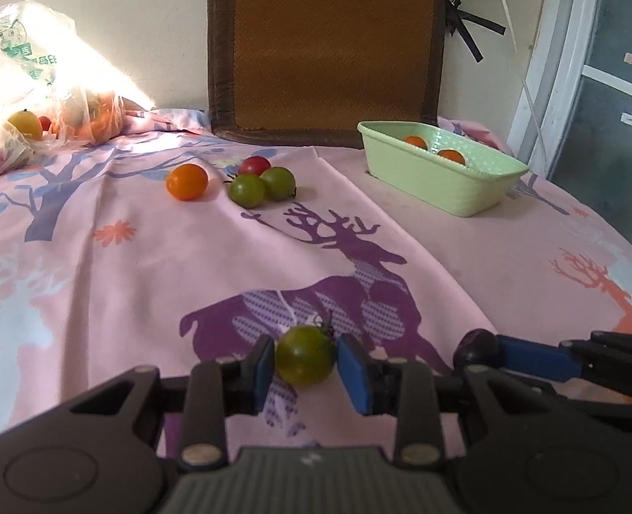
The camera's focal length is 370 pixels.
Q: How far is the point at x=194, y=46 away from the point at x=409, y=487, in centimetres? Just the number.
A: 54.7
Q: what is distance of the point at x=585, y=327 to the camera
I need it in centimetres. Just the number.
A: 23.6
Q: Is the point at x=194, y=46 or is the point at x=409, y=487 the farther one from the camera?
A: point at x=194, y=46
